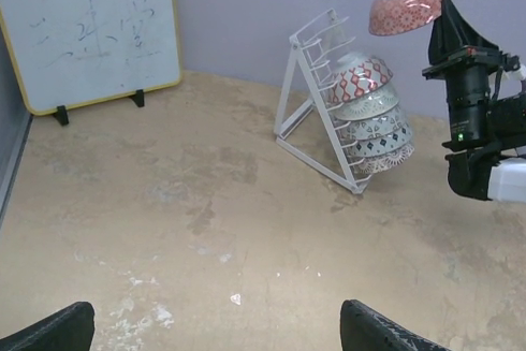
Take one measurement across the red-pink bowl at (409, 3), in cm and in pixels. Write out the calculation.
Real size ≈ 9.4 cm
Opposite edges: (371, 6), (440, 6)
Size in the image = 440 - 371 = 69 px
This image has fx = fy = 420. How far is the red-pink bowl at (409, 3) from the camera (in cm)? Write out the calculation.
Distance = focal length * real size / size in the image = 420 * 9.4 / 69 = 57.2 cm
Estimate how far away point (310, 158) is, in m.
0.810
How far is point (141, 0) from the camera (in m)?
0.709
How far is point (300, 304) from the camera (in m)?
0.644
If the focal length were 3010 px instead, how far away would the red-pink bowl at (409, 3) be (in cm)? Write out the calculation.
Distance = focal length * real size / size in the image = 3010 * 9.4 / 69 = 410.1 cm
